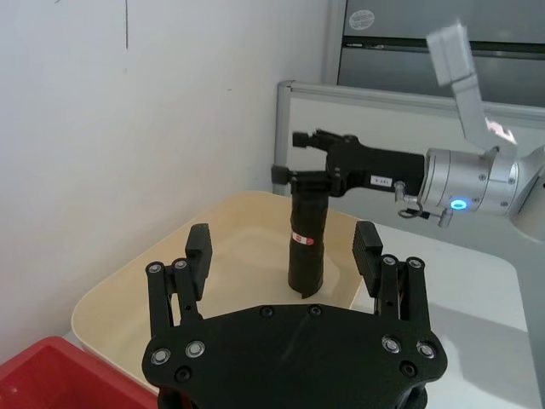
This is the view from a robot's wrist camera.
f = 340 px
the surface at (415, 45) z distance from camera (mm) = 787
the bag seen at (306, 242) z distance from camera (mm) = 420
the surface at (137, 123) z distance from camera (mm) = 437
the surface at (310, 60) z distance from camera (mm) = 873
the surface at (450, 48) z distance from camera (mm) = 247
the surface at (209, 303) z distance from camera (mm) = 481
